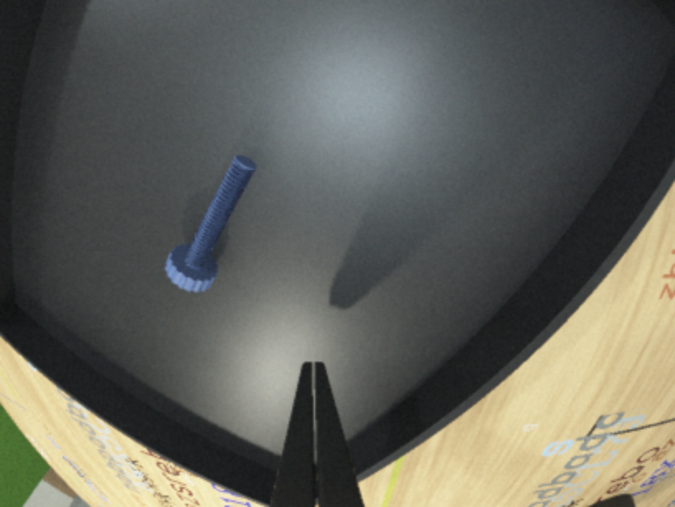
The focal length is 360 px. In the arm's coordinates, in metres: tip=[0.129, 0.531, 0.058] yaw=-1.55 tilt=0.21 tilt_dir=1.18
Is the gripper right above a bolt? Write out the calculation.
Bolt: pixel (195, 263)
Going straight down, the gripper lands at: (320, 337)
Error right in the picture ≈ -0.042 m
Error up in the picture ≈ 0.038 m
Picture right, in the arm's axes = (cos(yaw), sin(yaw)) = (cos(-1.55), sin(-1.55)) = (0.021, -1.000)
Picture up, in the arm's axes = (-sin(yaw), cos(yaw)) = (1.000, 0.021)
Move = error right × picture right + error up × picture up = -0.042 × (0.021, -1.000) + 0.038 × (1.000, 0.021) = (0.037, 0.043) m
New position = tip + move = (0.129, 0.531) + (0.037, 0.043) = (0.166, 0.574) m
Length of the move = √(0.037² + 0.043²) = 0.057 m
Lined up (within 0.02 m)? 0.057 ≥ 0.02, so no
